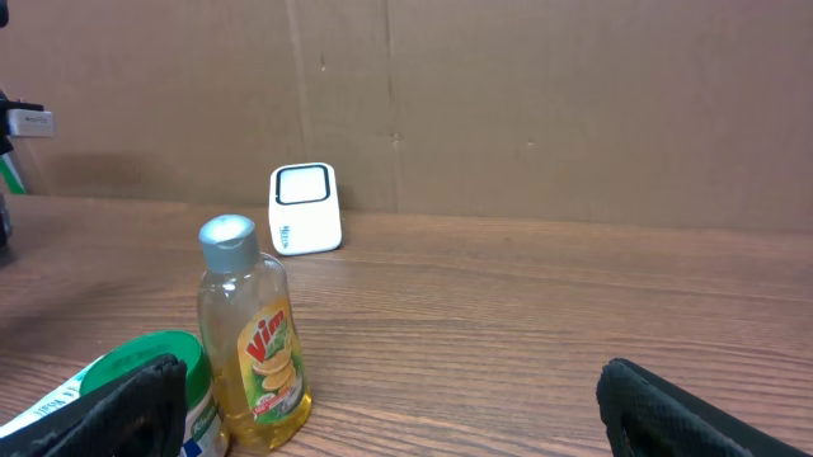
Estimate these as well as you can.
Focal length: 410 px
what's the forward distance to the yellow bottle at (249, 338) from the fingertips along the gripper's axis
12.5 cm
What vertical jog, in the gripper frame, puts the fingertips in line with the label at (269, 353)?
11.0 cm down
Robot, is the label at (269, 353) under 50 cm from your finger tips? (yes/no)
yes
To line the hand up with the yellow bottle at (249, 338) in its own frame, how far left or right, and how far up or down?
9.3 cm to the left, 9.3 cm down
